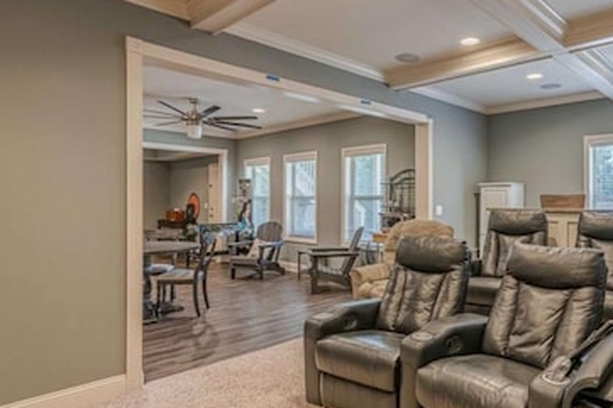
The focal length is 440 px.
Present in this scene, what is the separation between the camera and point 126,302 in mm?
3559

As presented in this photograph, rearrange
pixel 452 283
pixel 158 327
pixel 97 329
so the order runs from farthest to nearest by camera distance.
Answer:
pixel 158 327, pixel 97 329, pixel 452 283

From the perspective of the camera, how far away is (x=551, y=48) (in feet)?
12.1

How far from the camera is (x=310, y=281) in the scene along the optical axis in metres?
7.64

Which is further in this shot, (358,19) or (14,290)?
(358,19)

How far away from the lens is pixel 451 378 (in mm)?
2131

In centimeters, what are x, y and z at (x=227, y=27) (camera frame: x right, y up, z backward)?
(-60, 145, -380)

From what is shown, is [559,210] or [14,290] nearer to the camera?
[14,290]

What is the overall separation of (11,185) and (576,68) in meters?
4.95

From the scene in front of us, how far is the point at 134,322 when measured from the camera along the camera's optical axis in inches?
141

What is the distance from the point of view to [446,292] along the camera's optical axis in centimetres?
293

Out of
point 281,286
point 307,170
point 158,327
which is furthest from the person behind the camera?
point 307,170

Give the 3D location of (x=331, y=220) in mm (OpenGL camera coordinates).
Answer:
(538, -305, -8357)

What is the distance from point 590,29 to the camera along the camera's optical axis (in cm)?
345

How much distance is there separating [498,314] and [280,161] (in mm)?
7434

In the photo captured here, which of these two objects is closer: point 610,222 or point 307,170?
point 610,222

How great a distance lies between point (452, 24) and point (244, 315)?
404 centimetres

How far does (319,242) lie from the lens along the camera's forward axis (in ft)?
28.2

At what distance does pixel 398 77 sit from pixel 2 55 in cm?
368

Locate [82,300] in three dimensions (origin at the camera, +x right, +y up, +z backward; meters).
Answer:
(-1.47, -0.65, -3.40)

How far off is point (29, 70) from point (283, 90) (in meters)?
2.00

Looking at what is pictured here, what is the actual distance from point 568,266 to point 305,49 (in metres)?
3.30

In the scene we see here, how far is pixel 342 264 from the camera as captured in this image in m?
7.54
